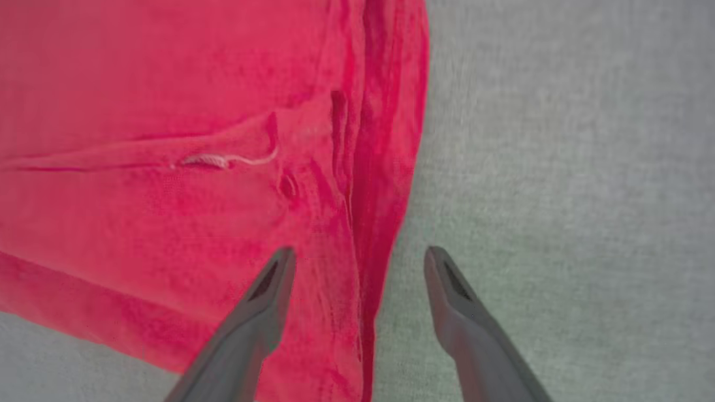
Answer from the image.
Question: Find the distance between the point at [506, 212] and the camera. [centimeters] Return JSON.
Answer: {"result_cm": 12.1}

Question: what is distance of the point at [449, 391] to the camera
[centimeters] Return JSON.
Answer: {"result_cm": 12.7}

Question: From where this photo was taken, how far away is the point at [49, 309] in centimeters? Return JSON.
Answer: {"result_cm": 16.7}

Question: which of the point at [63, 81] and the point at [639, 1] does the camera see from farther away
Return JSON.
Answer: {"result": "point at [63, 81]"}

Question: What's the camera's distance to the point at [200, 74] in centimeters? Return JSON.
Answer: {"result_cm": 14.2}

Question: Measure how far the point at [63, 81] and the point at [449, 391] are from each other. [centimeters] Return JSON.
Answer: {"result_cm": 23.8}

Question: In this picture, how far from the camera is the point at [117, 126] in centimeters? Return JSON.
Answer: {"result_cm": 15.3}

